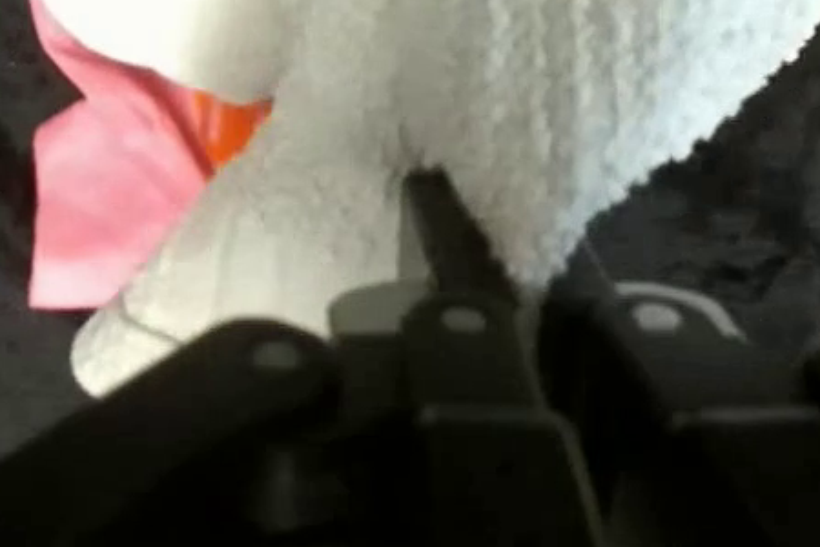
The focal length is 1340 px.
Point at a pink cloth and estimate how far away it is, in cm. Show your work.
Location: (117, 148)
Edges: (36, 152), (205, 153)
Apparent size = √((205 − 36)² + (153 − 152)²) = 169 px
Real size ≈ 4.6 cm
Depth = focal length × real size / apparent size = 1340 × 4.6 / 169 = 36.5 cm
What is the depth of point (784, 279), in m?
0.377
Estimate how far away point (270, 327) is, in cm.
12.4
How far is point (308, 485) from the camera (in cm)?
12.0
